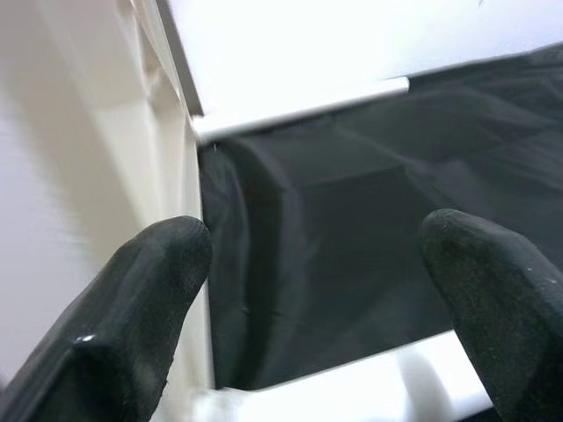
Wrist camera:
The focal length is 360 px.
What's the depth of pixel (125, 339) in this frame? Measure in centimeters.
roughly 5.8 centimeters
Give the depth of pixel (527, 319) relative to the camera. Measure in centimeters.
roughly 6.0 centimeters
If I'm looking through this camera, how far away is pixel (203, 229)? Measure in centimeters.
roughly 9.6 centimeters
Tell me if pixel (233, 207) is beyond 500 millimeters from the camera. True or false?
false
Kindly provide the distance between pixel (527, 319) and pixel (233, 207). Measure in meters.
roughly 0.340 meters
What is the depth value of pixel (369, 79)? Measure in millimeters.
roughly 659 millimeters
